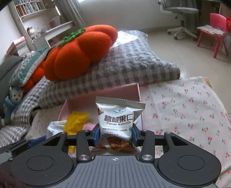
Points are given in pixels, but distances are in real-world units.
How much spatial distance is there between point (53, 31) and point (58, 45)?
1130mm

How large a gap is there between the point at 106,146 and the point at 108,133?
0.055ft

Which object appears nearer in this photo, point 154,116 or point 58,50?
point 154,116

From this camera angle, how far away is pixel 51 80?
39.8cm

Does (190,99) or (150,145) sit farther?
(190,99)

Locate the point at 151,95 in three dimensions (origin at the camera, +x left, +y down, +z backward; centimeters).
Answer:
(-10.4, -1.2, -30.0)

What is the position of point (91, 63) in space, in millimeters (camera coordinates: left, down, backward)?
(96, -145, -405)

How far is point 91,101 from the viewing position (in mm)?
344

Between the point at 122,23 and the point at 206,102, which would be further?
the point at 122,23

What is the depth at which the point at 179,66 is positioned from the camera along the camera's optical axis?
840mm

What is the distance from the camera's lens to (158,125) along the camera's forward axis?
9.28 inches

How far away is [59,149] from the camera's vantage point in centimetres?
5.9

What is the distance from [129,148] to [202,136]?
0.622 ft

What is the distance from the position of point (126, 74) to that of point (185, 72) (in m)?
0.737

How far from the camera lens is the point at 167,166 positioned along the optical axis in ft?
0.149

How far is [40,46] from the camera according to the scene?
1.047 m

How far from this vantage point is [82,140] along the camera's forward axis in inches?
3.03
